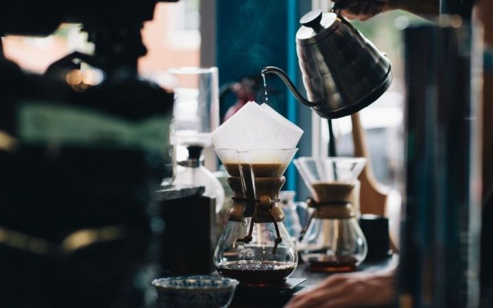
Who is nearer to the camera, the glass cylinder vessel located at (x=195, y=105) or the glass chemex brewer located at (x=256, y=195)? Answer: It looks like the glass chemex brewer is nearer.
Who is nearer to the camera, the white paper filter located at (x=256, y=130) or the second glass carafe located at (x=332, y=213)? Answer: It looks like the white paper filter is nearer.
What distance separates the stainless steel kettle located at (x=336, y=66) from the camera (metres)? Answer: About 1.985 m.
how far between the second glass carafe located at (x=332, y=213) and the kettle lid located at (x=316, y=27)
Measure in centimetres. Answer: About 37.3 cm, straight-line.
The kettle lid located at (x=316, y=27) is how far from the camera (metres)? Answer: The kettle lid located at (x=316, y=27) sits about 1.994 m away.
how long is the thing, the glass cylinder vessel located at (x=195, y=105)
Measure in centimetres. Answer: It's about 14.8 cm long.
